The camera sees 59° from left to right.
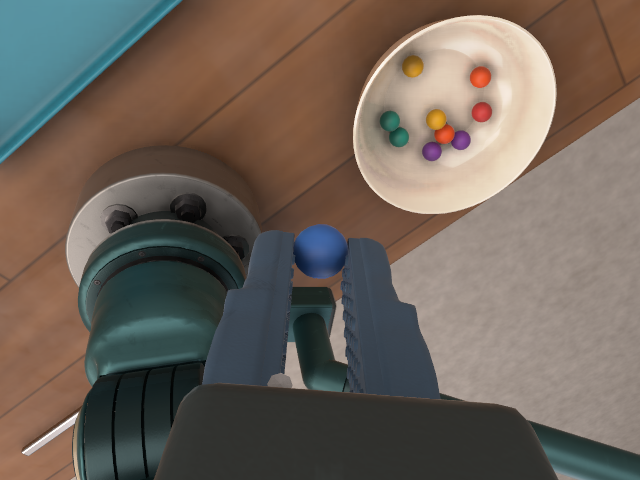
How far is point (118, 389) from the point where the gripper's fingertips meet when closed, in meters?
0.170

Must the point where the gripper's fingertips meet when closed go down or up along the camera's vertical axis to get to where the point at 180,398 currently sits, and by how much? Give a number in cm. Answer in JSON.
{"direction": "down", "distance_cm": 7.3}

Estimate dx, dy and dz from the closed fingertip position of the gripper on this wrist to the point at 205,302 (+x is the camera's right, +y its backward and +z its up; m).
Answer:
(-0.069, -0.172, -0.032)

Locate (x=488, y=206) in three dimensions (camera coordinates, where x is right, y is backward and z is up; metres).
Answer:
(0.471, -1.566, 0.094)

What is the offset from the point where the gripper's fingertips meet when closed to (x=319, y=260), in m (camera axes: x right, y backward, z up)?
(0.000, 0.014, 0.000)

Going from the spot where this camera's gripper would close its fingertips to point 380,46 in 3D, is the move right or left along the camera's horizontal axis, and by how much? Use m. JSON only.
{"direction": "right", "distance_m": 0.045}

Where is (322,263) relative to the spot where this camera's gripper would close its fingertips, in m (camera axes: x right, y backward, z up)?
(0.001, 0.014, -0.001)

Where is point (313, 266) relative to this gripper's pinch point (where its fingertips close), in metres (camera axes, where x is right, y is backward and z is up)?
(-0.001, 0.013, -0.001)

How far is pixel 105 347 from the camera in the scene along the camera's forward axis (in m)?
0.317

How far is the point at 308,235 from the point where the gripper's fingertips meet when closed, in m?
0.015

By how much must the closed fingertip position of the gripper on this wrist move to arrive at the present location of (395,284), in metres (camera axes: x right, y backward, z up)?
(0.226, -1.508, -0.127)

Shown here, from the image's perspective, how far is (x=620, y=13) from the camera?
427 mm

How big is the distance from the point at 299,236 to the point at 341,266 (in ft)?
0.048

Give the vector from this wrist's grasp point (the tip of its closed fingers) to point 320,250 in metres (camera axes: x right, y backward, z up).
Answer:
(0.000, 0.015, 0.003)

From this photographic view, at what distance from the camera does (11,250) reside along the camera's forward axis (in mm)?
453

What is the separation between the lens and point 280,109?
1.391 ft

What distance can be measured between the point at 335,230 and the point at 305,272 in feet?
0.048

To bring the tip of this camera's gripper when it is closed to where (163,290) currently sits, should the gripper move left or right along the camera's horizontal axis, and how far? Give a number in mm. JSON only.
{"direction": "left", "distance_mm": 93}

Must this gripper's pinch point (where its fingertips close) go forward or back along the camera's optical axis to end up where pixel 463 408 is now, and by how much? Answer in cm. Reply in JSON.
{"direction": "back", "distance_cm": 11.9}
